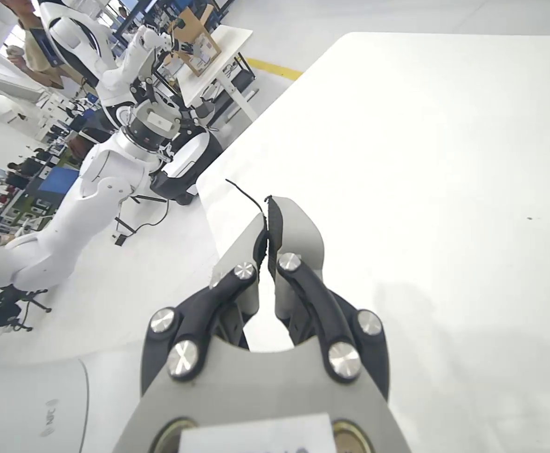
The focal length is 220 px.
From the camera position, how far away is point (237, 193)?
1.624 feet

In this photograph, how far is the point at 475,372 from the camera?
20.0 centimetres

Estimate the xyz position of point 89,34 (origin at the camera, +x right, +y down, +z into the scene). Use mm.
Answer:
(-1031, -1069, 1073)

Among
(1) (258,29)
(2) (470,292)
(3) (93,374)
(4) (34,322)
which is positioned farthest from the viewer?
(4) (34,322)

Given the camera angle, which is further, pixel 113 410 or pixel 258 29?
pixel 258 29

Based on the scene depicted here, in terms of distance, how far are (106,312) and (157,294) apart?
98.8 cm

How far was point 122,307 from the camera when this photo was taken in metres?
2.094

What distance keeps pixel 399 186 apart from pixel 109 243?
12.141 ft

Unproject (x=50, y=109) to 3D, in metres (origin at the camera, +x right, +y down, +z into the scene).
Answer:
(-4.181, -2.184, 3.645)

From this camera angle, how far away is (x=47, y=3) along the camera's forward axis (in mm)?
1011

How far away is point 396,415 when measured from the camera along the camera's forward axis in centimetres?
21.7

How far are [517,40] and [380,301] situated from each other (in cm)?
42.1

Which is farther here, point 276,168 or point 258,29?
point 258,29

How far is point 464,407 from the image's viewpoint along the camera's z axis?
19.6 centimetres

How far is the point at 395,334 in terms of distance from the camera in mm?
241

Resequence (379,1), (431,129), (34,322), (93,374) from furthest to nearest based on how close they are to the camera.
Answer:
(34,322) → (379,1) → (93,374) → (431,129)

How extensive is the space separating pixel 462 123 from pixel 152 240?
8.324ft

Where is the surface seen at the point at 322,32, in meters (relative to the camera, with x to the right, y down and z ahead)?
(0.431, -1.753, 1.805)

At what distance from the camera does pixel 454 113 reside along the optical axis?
0.972ft

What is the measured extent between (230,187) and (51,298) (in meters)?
4.832

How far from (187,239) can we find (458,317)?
188.1 centimetres

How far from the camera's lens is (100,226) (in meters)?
0.444

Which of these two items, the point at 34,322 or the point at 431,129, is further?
the point at 34,322
